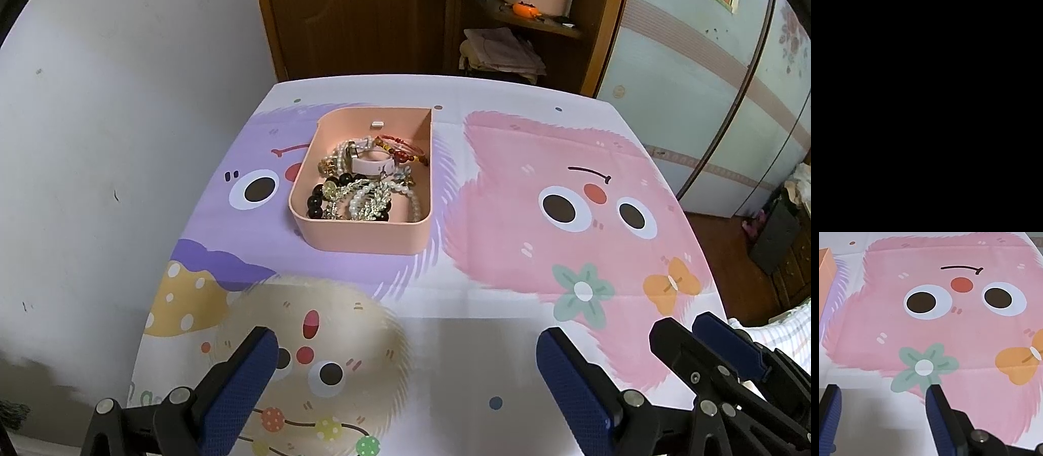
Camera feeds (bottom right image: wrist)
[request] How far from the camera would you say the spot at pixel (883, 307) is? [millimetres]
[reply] It's 327 mm away.
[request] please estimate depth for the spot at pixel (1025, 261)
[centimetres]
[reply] I'd estimate 37.7 cm.
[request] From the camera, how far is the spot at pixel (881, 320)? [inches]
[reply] It's 12.3 in away.
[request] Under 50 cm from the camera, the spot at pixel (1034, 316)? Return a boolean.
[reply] True
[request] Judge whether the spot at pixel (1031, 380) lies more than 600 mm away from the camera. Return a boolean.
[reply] False
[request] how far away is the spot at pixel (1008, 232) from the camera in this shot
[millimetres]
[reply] I'd estimate 435 mm.
